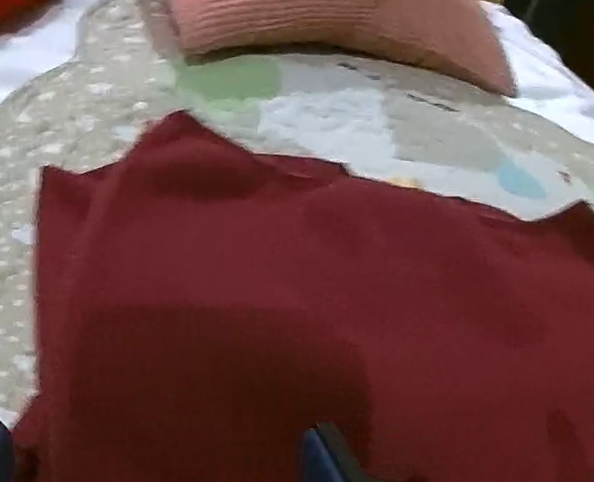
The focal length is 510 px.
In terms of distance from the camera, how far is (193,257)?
0.649 feet

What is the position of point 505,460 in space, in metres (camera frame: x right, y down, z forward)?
(0.089, 0.082, 0.182)

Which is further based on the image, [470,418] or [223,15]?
[223,15]

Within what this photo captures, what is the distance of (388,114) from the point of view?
0.39 m

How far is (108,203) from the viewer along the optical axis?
0.20m

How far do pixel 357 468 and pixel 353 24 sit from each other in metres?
0.39

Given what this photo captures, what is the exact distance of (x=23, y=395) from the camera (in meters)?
0.16

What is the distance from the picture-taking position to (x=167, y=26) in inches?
15.80

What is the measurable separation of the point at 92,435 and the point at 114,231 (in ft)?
0.28

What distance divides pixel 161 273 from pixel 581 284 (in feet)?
0.87

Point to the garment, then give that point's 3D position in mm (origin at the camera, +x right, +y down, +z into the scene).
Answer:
[328,347], at (12, 39, 187)

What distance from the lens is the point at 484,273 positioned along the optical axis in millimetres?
268

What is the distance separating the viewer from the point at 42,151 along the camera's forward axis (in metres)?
0.25

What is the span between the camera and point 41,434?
137mm

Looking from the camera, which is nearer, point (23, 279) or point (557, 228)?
point (23, 279)

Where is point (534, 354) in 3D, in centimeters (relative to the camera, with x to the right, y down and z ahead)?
(12.3, 5.1, 23.6)

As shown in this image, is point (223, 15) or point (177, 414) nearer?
point (177, 414)

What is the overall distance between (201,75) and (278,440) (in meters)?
0.27
